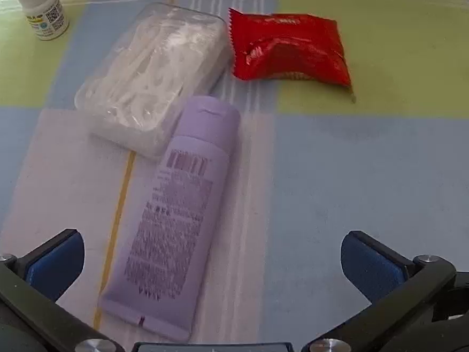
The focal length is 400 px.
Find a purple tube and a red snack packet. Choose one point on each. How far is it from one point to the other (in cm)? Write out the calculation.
Purple tube: at (155, 281), depth ≈ 16.5 cm
Red snack packet: at (292, 46), depth ≈ 20.2 cm
Difference across the image ≈ 13.0 cm
Depth difference = 20.2 - 16.5 = 3.7 cm
Straight-line distance = √(difference across the image² + depth difference²) = √(13.0² + 3.7²) = 13.5 cm
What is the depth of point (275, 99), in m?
0.216
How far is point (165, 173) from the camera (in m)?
0.178
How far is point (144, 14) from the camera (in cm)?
22.9
